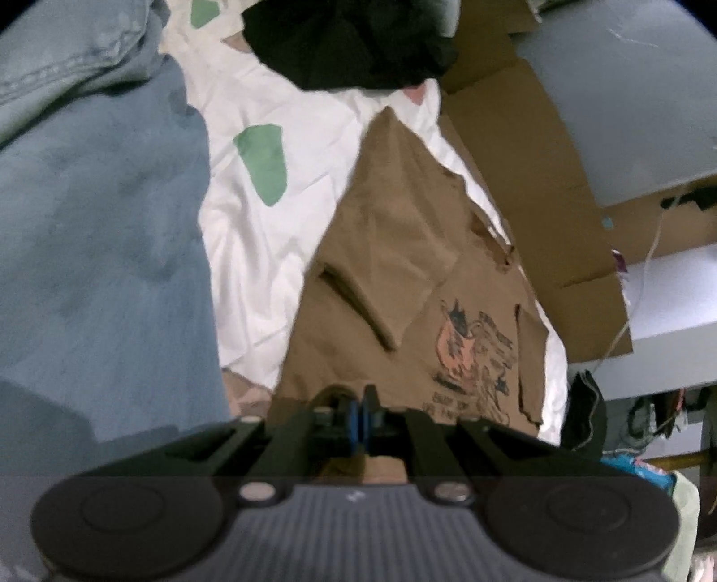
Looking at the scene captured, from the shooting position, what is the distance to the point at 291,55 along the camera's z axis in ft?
0.832

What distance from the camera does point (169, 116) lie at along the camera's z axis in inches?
5.72

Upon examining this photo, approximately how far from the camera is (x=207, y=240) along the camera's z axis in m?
0.191

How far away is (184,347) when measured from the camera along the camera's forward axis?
0.164 metres

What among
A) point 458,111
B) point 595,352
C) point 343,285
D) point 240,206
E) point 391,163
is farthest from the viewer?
point 595,352

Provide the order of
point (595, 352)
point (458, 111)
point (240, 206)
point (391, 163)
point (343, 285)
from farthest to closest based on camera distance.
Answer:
point (595, 352), point (458, 111), point (391, 163), point (343, 285), point (240, 206)

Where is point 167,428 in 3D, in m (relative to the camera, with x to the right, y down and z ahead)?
(-0.098, 0.061, 0.145)

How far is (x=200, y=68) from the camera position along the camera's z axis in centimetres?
19.8

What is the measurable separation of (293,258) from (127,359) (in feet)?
0.434

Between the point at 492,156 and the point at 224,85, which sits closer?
the point at 224,85

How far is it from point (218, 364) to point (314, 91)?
28.5cm

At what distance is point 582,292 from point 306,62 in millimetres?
730

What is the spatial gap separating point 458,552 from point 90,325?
17.2 centimetres

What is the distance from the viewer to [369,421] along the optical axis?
10.3 cm

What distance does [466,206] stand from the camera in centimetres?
45.2

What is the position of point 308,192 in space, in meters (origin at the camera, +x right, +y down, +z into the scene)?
(-0.037, -0.095, 0.248)

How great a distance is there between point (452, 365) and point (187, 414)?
10.82 inches

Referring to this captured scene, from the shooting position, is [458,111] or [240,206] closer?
[240,206]

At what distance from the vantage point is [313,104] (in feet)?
0.908

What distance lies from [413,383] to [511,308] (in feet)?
0.982

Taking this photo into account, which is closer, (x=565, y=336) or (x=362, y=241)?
(x=362, y=241)

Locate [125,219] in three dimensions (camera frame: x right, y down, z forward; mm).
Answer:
(-116, -47, 133)

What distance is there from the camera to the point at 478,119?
58.6 centimetres
